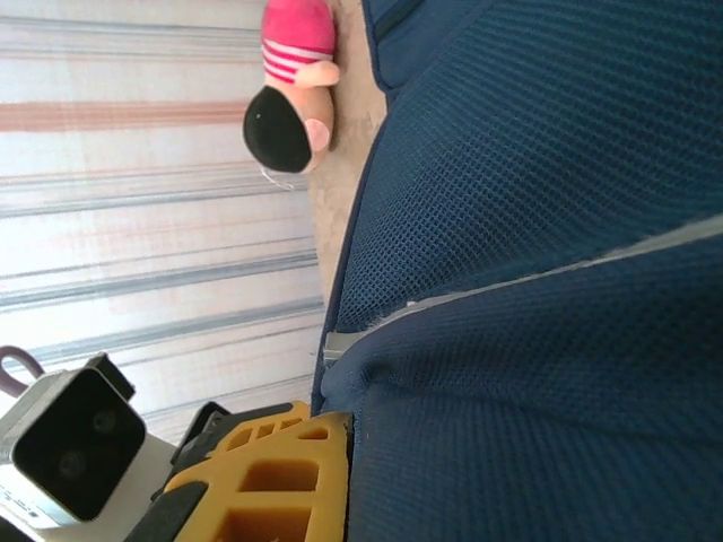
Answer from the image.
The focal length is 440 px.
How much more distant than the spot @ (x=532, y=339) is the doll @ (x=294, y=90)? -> 37.1cm
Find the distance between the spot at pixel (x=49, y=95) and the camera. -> 55.2cm
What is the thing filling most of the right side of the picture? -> It's something made of dark blue mesh fabric, with a pale strip running across it.
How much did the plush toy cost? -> Can't tell from the photo.
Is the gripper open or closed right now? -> I can't tell for sure, because only part of the gripper is in view.
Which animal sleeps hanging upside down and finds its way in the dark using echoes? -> Many bats do that, using echolocation to get around at night.
